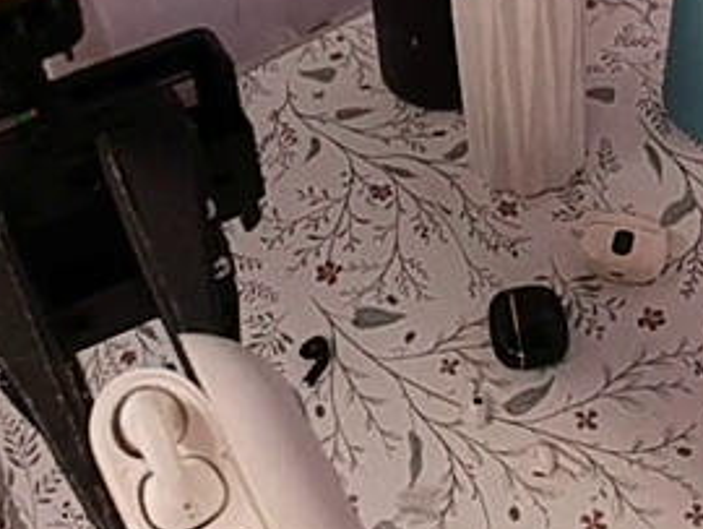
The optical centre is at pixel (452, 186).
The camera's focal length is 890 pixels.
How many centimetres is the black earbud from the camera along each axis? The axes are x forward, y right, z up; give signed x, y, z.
(52.3, -8.3, -10.1)
